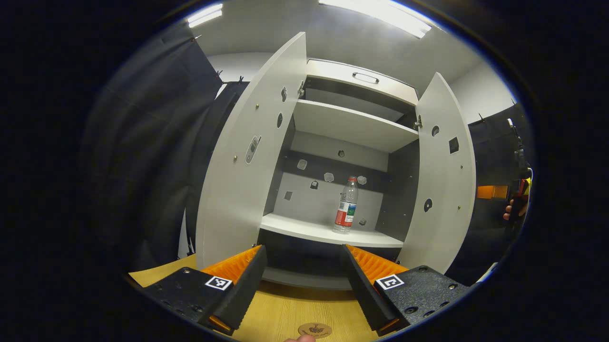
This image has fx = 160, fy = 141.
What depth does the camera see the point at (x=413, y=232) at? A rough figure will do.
0.34 metres
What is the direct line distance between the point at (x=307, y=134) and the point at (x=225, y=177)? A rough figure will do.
0.58 metres
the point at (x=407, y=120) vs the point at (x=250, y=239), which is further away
the point at (x=407, y=120)
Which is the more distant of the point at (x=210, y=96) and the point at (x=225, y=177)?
the point at (x=210, y=96)
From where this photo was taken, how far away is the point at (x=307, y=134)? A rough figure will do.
0.71 metres
